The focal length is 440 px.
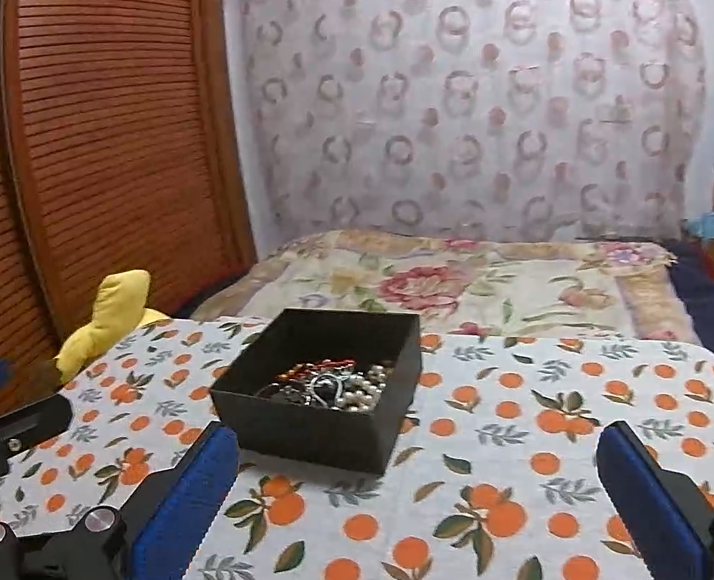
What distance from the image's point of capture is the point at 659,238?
1.78 meters

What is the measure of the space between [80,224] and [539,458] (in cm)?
102.8

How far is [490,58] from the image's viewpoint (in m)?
1.80

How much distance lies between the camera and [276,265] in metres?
1.40

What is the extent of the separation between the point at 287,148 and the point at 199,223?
1130mm

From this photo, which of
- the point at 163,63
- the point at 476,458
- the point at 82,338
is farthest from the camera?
the point at 163,63

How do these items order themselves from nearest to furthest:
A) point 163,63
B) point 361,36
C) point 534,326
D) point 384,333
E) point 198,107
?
point 384,333 < point 534,326 < point 163,63 < point 198,107 < point 361,36

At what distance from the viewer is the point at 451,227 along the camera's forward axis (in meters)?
2.20

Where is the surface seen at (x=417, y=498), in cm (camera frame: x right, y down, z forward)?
(3.6, 13.3, 25.8)

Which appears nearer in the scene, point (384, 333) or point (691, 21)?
point (384, 333)

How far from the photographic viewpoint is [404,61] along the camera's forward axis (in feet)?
6.34

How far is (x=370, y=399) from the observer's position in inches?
12.08

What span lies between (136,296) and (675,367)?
0.78 meters

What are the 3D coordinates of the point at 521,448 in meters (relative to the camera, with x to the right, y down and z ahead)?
(0.113, 0.112, 0.280)

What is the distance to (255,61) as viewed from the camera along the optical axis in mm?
2142

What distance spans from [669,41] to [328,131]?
1782 millimetres

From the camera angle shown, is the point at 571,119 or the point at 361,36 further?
the point at 361,36

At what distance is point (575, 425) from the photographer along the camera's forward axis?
287mm

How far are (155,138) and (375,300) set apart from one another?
778 mm

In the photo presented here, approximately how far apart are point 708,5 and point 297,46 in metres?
2.12

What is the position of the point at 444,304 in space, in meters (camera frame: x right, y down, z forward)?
(0.225, 0.037, 1.119)

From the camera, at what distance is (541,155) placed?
190.6 centimetres
